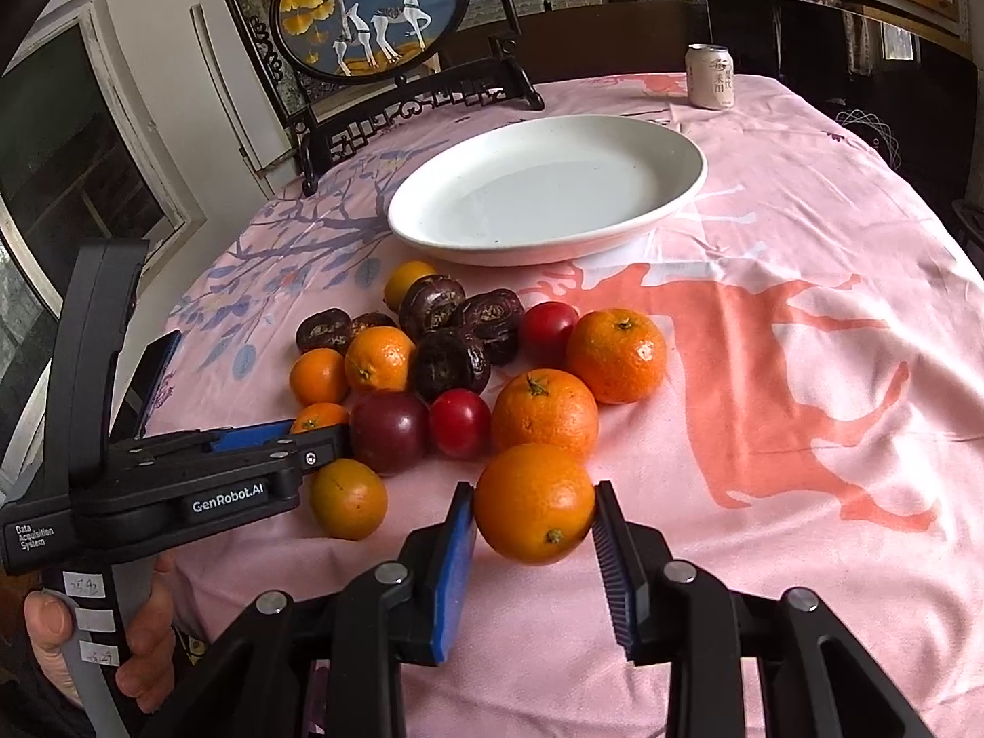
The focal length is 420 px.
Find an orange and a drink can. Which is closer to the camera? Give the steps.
Orange: pixel (533, 502), depth ~ 10.1 cm
Drink can: pixel (709, 76), depth ~ 38.9 cm
Depths: 10.1 < 38.9
Closer to the camera: orange
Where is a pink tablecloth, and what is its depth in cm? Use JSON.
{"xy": [847, 251], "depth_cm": 21.7}
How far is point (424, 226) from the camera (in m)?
0.31
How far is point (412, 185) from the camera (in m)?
0.33
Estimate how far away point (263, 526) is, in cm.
18.1
